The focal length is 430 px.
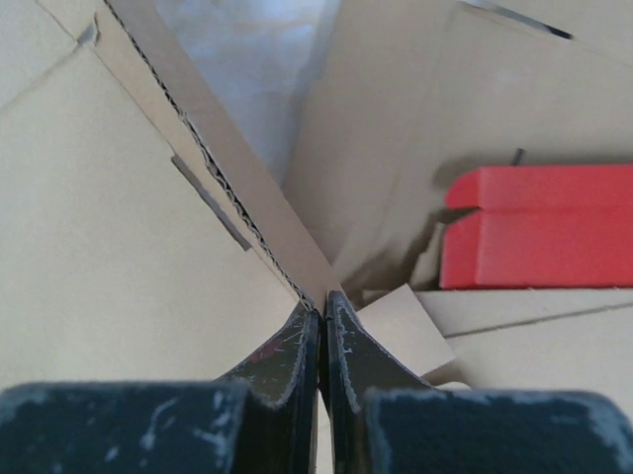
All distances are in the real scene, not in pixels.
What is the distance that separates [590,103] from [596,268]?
0.310 feet

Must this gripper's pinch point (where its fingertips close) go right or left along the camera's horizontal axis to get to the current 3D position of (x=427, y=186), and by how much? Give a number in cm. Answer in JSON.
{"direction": "right", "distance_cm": 6.0}

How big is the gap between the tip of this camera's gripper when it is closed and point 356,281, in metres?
0.108

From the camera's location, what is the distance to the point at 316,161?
0.245m

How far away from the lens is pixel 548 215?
235mm

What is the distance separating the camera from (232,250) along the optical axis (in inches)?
10.24

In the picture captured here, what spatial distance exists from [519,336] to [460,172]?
0.343ft

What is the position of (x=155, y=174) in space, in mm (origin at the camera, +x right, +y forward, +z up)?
(-92, 249, 36)

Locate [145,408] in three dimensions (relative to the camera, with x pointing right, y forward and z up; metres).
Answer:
(-0.013, 0.033, -0.013)

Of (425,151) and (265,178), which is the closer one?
(265,178)

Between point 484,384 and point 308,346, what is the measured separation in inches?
8.03

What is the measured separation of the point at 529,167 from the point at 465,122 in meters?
0.043

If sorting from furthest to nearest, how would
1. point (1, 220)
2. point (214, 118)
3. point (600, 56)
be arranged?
point (1, 220)
point (600, 56)
point (214, 118)

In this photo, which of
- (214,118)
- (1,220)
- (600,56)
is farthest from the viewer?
(1,220)

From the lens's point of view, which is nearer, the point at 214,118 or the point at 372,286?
the point at 214,118

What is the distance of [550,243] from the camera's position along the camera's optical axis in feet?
0.784

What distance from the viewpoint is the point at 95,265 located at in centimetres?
26.1

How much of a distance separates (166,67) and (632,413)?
0.333m

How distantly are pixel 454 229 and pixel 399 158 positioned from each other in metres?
0.051

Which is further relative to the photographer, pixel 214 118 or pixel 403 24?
pixel 403 24

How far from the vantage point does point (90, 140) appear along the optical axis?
0.801 feet

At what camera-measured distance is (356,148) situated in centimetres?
23.8

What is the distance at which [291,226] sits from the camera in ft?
0.599

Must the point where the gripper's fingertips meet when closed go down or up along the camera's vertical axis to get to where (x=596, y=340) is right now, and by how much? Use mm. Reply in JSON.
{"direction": "down", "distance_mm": 42}

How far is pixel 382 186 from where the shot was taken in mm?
239

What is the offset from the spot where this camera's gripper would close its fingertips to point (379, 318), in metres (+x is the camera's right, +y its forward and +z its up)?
(0.033, 0.094, -0.025)

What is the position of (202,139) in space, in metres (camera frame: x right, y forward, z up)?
(-0.043, 0.165, 0.037)
